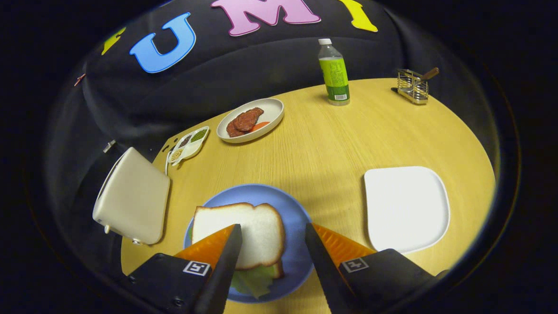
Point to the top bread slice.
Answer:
[246, 231]

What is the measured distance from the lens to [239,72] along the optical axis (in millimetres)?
488

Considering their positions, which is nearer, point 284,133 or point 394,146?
point 394,146

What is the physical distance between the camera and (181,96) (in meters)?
0.525

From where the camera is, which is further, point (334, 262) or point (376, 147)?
point (376, 147)

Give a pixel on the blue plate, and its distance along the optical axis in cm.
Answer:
(298, 217), 18.2 cm

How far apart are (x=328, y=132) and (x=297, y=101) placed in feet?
0.693

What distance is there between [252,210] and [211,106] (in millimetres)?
578

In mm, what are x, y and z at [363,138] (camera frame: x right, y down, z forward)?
(161, -44, 267)

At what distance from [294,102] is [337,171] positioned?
1.042ft

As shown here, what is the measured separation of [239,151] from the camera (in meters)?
0.360

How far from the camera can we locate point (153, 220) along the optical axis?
0.701 ft

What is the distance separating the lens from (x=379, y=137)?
25.3 centimetres

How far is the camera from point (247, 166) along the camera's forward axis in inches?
12.30

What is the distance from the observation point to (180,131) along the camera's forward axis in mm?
672

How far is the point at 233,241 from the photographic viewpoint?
0.376 feet

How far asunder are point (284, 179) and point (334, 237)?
0.160 metres

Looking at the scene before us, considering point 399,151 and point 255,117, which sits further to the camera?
point 255,117

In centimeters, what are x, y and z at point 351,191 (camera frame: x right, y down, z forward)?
(10.6, 5.6, 20.3)
